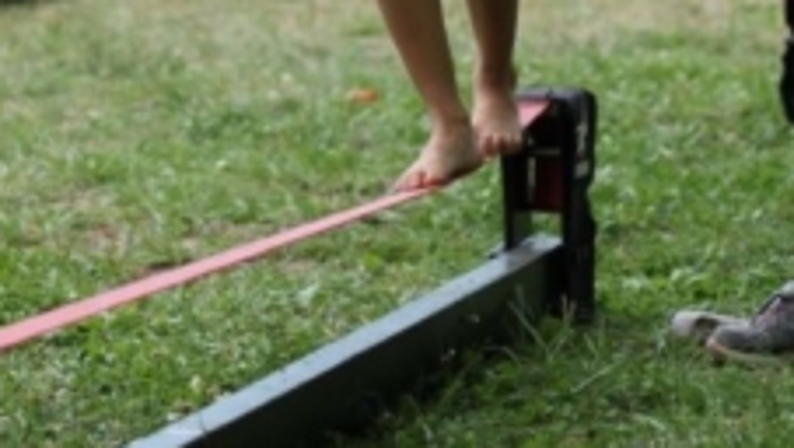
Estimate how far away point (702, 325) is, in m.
5.713
